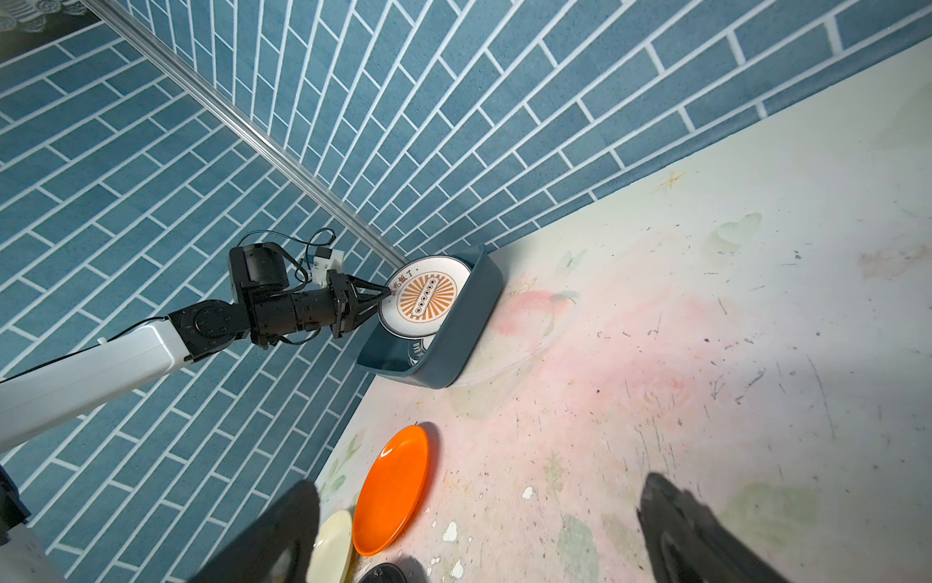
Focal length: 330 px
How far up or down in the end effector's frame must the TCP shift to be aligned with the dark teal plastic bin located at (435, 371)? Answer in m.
down: 0.204
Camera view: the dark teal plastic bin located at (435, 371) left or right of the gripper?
left
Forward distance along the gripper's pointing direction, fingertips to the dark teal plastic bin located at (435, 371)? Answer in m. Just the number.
0.318
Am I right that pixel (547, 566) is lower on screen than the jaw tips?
yes
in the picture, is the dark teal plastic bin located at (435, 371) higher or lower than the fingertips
higher
